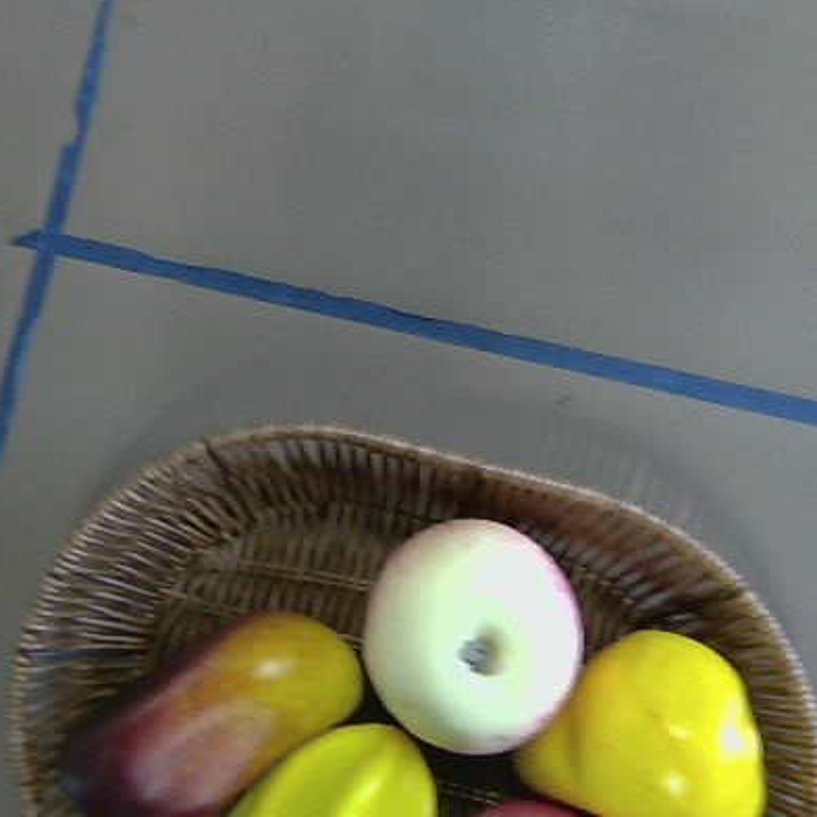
### If the photo were cut vertically halfway between the mango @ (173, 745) and the apple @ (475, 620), would the apple be on the left or right piece?
right

### Scanning the photo from the right edge inward, does the apple show up later than the mango?
no

